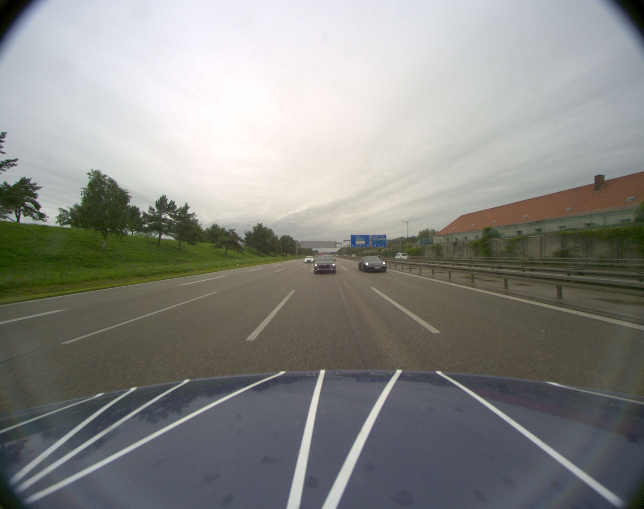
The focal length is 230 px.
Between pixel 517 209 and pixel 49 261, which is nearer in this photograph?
pixel 49 261

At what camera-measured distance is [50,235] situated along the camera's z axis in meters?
24.8

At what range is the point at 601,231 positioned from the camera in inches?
886

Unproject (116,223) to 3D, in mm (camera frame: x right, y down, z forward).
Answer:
(-24402, -3966, 26711)

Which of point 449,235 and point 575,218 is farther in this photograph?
point 449,235

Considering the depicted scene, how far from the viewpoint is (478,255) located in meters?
41.6

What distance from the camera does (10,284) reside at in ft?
39.1

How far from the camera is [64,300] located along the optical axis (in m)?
10.1

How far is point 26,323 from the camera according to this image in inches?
252

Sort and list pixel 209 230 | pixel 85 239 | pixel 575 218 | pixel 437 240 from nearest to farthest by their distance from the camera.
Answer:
pixel 85 239 < pixel 575 218 < pixel 437 240 < pixel 209 230

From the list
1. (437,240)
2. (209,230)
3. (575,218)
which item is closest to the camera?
(575,218)

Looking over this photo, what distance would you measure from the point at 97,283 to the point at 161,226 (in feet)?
80.9

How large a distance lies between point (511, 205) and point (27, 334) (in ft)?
208

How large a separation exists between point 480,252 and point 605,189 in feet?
55.5

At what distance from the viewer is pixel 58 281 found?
14.1m

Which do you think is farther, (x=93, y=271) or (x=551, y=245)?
(x=551, y=245)

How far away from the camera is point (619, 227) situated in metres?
21.4

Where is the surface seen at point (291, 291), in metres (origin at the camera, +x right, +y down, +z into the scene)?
(-1.46, 1.61, 10.40)

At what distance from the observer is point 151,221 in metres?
36.7

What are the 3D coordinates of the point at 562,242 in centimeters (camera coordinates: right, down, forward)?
(2807, -170, 2655)

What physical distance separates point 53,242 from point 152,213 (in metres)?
15.6

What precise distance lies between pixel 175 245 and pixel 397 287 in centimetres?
4927

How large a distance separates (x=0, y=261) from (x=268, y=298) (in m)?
24.1
